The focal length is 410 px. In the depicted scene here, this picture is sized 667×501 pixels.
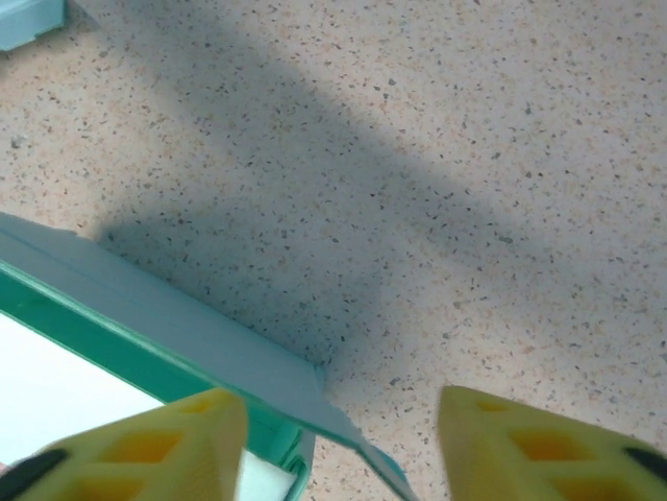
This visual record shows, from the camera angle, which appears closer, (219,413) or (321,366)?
(219,413)

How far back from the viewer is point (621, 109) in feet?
0.739

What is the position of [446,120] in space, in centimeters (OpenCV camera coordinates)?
(6.3, -7.5, 22.8)

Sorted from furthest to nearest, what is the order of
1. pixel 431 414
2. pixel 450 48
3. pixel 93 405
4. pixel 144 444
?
pixel 450 48, pixel 431 414, pixel 93 405, pixel 144 444

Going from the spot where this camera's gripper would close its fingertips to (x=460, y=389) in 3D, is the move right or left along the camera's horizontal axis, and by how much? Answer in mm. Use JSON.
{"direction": "right", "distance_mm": 25}

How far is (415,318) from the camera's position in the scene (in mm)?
218

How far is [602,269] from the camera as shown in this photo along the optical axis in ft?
0.711

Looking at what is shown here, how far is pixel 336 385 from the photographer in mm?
215

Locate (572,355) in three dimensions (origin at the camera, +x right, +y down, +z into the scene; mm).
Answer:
(125, 53, 213)

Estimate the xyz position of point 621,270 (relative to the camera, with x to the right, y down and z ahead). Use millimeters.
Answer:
(153, 9, 216)

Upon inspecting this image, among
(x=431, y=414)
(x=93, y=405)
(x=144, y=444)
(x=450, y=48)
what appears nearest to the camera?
(x=144, y=444)

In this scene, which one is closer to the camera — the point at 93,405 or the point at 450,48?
the point at 93,405

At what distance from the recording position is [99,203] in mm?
230

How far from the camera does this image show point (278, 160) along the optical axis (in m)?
0.229

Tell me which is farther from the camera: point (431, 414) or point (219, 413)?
point (431, 414)

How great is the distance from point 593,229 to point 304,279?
0.520 feet

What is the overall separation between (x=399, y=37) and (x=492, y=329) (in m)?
0.172

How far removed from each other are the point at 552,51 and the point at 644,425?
0.207 m

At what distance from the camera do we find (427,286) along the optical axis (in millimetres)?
219

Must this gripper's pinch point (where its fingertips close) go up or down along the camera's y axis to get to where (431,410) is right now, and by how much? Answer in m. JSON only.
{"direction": "down", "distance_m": 0.047}

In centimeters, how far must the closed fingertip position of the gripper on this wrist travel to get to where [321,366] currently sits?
12.6

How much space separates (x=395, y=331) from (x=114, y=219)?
169mm

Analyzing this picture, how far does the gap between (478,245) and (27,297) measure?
19.7 centimetres

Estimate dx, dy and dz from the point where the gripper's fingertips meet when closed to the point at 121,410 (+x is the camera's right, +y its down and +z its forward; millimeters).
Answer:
(-63, 10, 23)

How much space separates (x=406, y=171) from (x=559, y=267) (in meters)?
0.097

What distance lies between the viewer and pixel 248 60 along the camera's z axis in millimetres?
236

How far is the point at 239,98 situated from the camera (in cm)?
23.4
